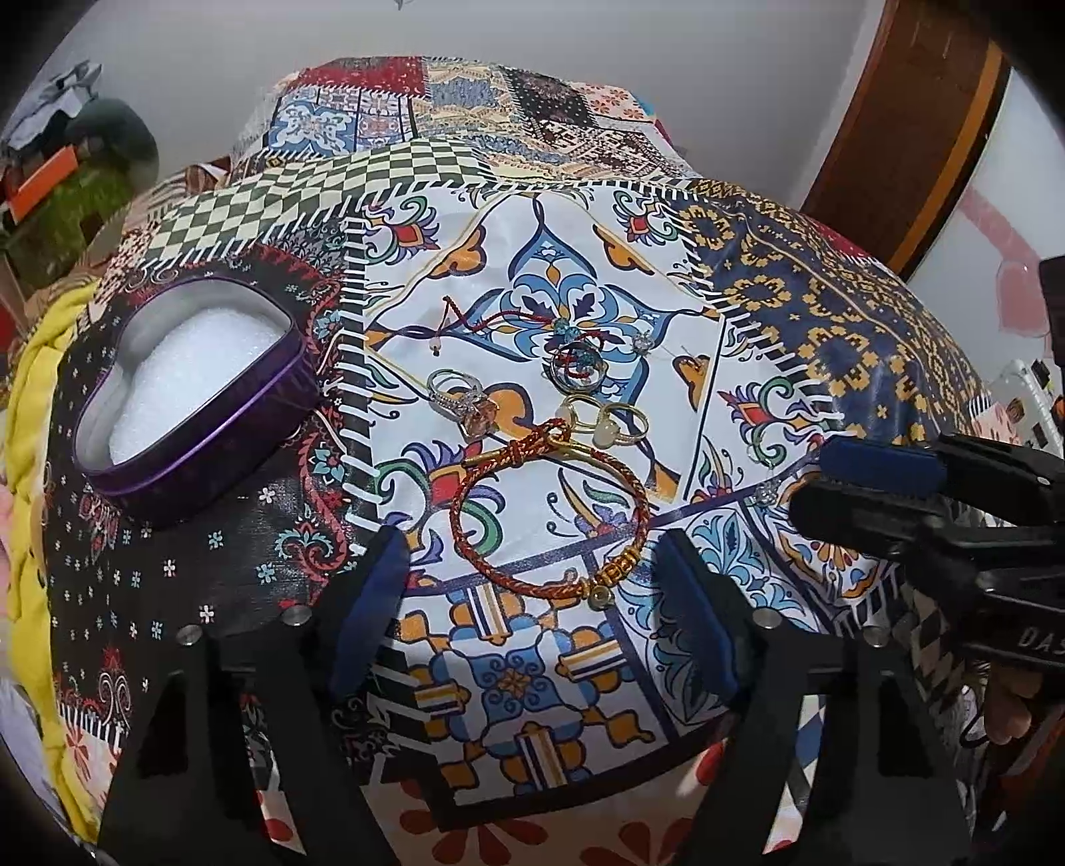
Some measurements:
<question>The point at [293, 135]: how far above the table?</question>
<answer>Its height is 19 mm.</answer>
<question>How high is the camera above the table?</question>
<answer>The camera is at 114 mm.</answer>
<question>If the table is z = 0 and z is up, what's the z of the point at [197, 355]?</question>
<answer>Its height is 20 mm.</answer>
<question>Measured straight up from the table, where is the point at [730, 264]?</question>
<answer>It's 18 mm up.</answer>
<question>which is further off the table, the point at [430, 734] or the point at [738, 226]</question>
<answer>The point at [738, 226] is higher.</answer>
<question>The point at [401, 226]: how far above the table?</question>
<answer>It's 18 mm up.</answer>
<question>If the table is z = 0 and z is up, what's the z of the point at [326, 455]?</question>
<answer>It's 0 mm up.</answer>
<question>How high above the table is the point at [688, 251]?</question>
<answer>It's 16 mm up.</answer>
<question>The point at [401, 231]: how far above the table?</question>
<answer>Its height is 17 mm.</answer>
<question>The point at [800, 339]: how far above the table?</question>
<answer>It's 27 mm up.</answer>
